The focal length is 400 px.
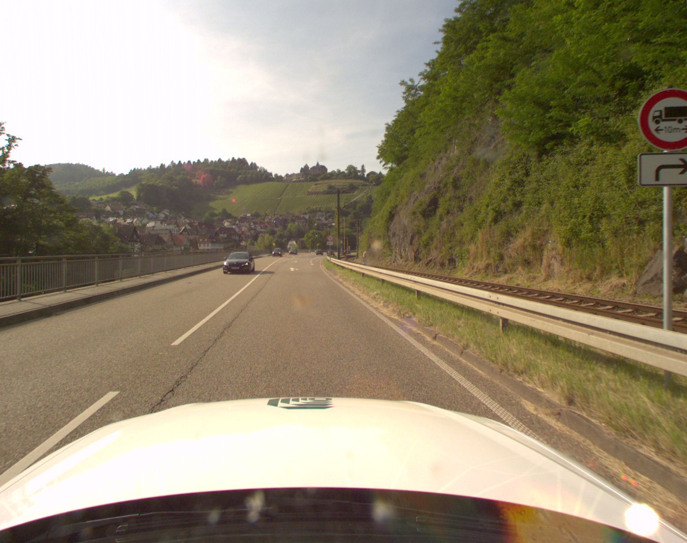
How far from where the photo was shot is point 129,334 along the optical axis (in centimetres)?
715

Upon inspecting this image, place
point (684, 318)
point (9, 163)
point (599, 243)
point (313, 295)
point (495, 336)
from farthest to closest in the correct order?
point (9, 163) → point (599, 243) → point (313, 295) → point (684, 318) → point (495, 336)

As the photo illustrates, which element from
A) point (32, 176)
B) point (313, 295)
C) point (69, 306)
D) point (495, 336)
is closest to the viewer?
point (495, 336)

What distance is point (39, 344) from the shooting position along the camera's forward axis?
6.19 metres

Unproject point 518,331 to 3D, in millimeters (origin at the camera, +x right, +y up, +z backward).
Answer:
(2611, -882, -6505)

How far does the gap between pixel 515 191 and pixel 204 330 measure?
779 inches

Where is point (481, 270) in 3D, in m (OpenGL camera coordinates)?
(7.70, 0.13, -23.94)

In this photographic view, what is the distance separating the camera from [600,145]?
1781 centimetres

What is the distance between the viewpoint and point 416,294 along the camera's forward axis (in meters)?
10.0

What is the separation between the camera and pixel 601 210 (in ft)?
53.9

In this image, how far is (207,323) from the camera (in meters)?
8.23

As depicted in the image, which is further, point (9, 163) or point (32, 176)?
point (32, 176)

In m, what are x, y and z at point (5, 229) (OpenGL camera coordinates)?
(-40.36, 4.90, -42.14)

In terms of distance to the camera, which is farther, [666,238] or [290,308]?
[666,238]

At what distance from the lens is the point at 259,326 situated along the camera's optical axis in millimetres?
7862

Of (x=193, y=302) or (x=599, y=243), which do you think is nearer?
(x=193, y=302)

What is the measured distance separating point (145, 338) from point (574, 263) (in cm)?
1649

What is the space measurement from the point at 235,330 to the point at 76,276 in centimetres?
945

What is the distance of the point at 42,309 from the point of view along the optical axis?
359 inches

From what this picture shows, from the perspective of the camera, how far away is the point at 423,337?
276 inches

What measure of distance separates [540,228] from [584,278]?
384cm

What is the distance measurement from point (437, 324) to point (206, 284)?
13048mm

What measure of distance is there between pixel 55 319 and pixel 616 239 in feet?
59.0
